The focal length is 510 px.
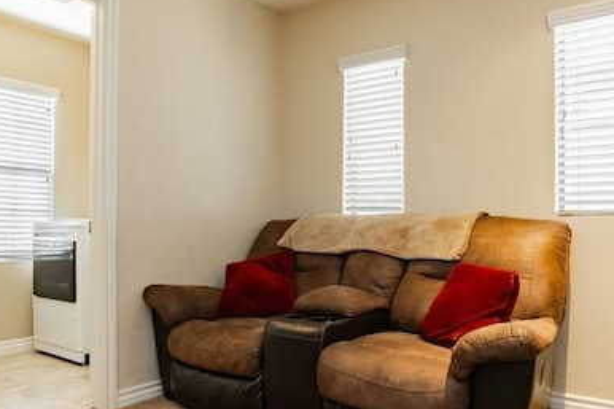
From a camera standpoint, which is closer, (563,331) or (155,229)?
(563,331)

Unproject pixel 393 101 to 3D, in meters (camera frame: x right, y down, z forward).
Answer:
(0.61, -0.71, 3.49)

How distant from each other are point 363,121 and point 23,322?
3.29 meters

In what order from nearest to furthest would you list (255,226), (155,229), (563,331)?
(563,331), (155,229), (255,226)

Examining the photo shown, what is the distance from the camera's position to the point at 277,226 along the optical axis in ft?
12.2

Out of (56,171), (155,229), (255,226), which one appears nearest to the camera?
(155,229)

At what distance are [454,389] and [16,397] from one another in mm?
2760

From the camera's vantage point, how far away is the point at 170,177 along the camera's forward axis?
3336 millimetres

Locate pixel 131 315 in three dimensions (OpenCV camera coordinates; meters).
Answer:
(-1.02, 0.66, 3.09)

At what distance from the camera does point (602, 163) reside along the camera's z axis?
2.61m

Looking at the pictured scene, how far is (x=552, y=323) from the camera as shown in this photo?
209 cm

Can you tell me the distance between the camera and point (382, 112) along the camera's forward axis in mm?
3543

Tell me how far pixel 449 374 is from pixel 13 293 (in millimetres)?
3926

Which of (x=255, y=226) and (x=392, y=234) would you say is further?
(x=255, y=226)

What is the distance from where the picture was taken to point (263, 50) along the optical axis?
4.04 m

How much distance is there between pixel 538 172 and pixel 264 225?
6.63ft

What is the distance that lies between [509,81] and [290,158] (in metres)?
1.79

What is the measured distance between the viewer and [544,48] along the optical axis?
2815 mm

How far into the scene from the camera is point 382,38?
140 inches

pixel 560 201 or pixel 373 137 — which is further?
pixel 373 137

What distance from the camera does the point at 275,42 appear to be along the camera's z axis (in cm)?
416

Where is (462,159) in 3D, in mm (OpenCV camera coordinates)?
(977, -278, 3114)

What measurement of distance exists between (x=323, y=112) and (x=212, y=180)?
3.21ft
